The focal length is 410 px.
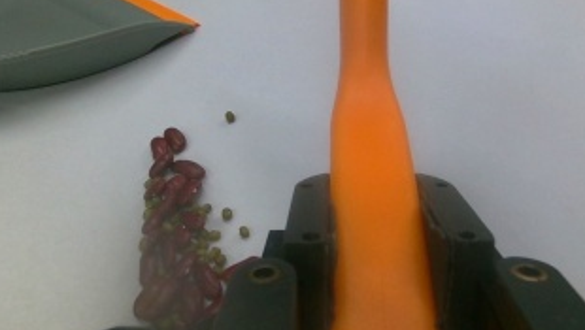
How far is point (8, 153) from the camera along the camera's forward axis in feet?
0.707

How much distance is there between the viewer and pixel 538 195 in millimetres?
173

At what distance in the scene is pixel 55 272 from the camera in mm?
169

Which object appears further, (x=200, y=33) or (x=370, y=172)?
(x=200, y=33)

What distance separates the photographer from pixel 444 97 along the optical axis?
219 mm

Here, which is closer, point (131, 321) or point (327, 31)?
point (131, 321)

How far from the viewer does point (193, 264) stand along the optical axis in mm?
164

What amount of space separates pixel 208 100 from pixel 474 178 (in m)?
0.144

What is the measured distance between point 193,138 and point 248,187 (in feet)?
0.144

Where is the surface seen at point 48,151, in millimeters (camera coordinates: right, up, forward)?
(-119, 6, 214)

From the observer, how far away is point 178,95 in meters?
0.236

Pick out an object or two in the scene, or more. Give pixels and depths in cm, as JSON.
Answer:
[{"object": "orange brush", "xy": [372, 193], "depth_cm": 7.8}]

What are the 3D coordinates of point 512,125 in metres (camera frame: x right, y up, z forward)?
(0.113, 0.021, 0.202)

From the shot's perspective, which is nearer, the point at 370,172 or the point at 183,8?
the point at 370,172

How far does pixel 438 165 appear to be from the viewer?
0.189 m

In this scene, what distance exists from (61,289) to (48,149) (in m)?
0.081

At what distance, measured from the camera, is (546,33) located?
0.251m

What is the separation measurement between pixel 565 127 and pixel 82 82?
266 mm
